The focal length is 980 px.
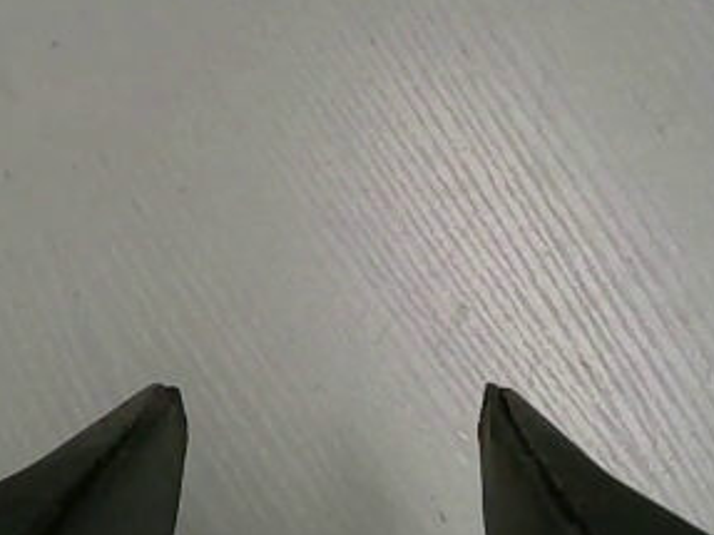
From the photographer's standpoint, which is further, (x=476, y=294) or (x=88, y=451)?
(x=476, y=294)

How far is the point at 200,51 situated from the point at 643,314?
136mm

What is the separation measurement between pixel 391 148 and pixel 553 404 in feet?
0.257

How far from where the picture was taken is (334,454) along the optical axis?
24.2 cm

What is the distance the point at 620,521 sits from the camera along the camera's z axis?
0.303ft

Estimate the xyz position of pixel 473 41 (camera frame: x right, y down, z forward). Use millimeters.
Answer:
(31, -60, 262)

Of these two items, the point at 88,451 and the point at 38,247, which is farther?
the point at 38,247

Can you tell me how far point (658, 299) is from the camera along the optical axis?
9.68 inches

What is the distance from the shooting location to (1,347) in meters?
0.252

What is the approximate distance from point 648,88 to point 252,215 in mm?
109

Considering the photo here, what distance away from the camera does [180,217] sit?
257mm

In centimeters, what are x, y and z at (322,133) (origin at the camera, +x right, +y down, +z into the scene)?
(-0.9, -3.5, 25.9)

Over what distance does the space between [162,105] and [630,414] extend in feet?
0.479

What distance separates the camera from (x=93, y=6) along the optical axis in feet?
0.886

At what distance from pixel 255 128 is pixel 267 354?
6.0cm

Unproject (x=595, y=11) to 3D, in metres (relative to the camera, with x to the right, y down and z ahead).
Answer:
(0.064, -0.068, 0.262)

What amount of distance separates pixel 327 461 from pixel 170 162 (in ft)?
0.290

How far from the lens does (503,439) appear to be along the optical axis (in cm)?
12.7

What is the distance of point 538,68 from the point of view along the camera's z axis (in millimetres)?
260

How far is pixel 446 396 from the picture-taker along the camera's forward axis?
0.244 metres
